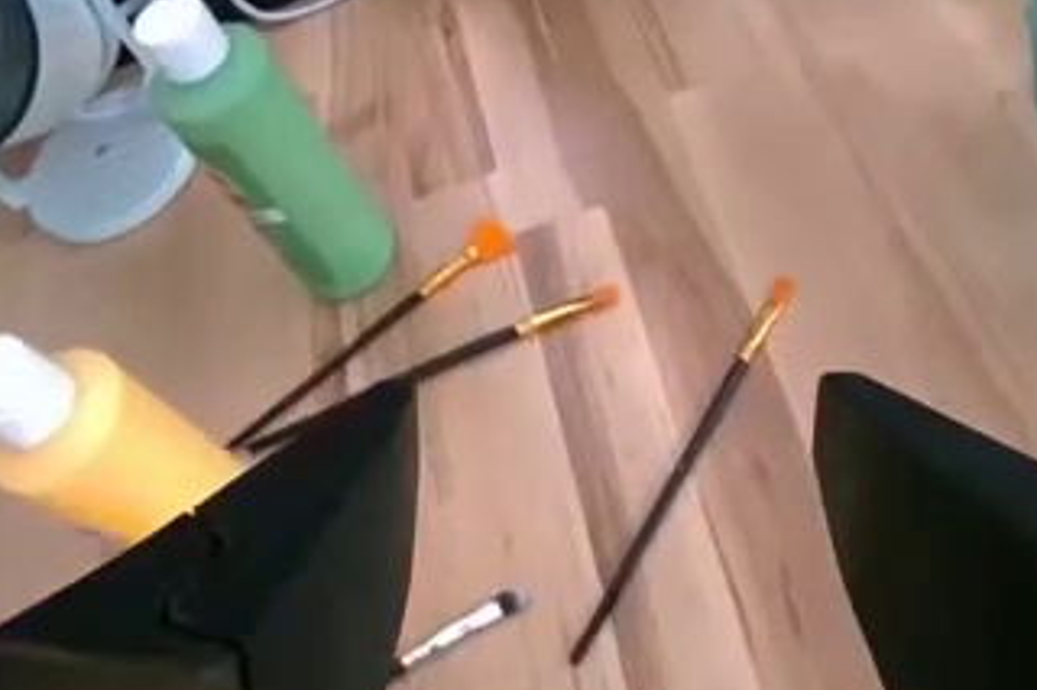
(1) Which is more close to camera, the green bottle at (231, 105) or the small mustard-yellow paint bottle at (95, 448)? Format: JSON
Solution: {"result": "small mustard-yellow paint bottle"}
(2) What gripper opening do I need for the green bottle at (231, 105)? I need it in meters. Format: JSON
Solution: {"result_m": 0.045}
